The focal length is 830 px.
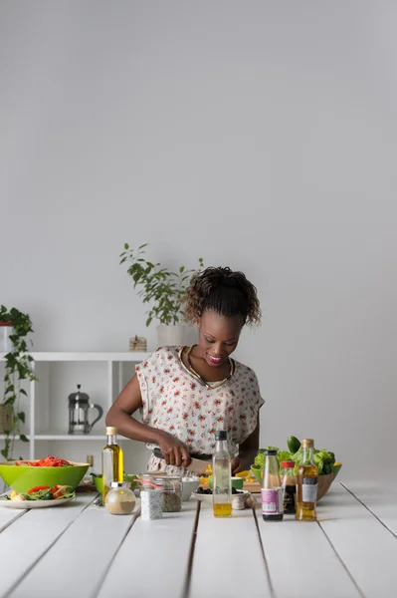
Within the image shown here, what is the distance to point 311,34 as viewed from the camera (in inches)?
180

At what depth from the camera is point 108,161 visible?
457 cm

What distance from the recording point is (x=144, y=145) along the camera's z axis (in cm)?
457

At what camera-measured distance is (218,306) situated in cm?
270

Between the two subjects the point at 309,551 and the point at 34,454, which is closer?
the point at 309,551

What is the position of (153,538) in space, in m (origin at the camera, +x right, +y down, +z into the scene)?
(-0.10, 0.51, 1.79)

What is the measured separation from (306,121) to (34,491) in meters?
2.93

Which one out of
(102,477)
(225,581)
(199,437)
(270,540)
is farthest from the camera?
(199,437)

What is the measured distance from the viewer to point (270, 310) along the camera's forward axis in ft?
14.7

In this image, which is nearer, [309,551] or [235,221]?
[309,551]

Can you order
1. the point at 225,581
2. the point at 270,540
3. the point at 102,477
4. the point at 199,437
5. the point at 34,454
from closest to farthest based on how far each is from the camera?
the point at 225,581 < the point at 270,540 < the point at 102,477 < the point at 199,437 < the point at 34,454

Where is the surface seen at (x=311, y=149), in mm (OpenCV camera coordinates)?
(617, -815, 4535)

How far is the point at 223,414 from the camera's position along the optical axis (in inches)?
107

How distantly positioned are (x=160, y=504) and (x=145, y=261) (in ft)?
8.14

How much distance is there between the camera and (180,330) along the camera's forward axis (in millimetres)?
4180

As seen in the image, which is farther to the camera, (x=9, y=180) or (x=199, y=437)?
(x=9, y=180)

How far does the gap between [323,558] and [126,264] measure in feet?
10.0

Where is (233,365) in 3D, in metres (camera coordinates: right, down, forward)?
(0.12, 0.23, 2.84)

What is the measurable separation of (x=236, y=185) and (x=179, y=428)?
2.12 meters

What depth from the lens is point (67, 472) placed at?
2.31 m

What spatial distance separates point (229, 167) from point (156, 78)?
2.11ft

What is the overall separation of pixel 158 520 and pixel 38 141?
3.05 metres

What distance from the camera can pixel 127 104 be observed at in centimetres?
459
